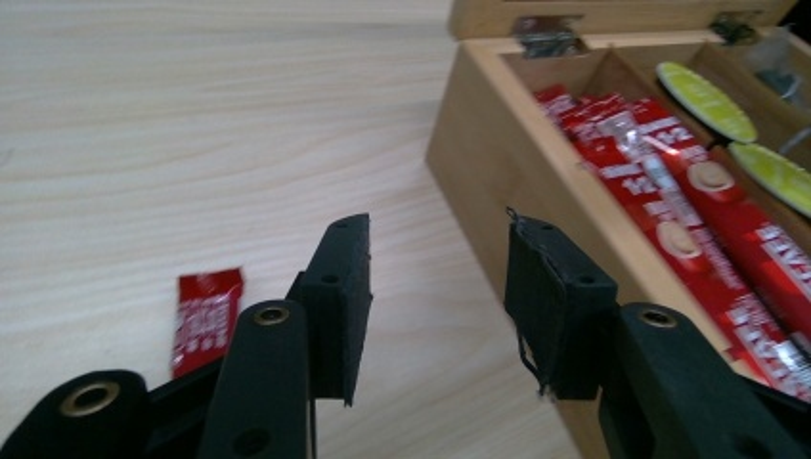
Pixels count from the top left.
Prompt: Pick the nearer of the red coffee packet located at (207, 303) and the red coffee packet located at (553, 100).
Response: the red coffee packet located at (207, 303)

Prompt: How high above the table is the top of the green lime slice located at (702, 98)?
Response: 79 mm

